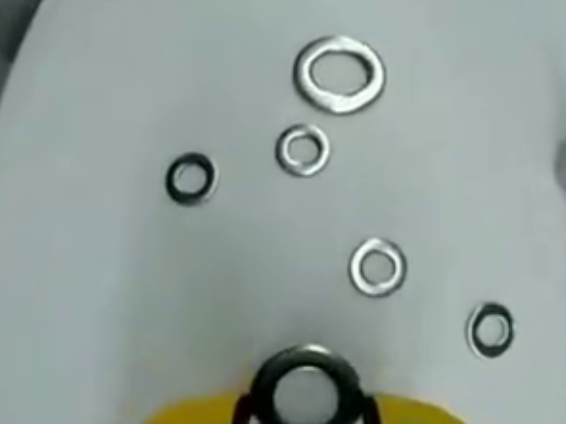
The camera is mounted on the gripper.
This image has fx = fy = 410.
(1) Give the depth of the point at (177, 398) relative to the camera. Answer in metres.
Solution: ~0.123 metres.
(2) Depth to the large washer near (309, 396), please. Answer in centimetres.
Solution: ~12.2 centimetres.
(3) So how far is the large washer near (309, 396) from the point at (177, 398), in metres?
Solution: ~0.044 metres.
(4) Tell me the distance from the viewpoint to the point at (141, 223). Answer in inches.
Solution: ~5.5 inches.
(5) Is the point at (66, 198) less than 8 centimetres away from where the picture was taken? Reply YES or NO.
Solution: NO.
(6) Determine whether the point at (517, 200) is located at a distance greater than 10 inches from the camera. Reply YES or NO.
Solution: NO.
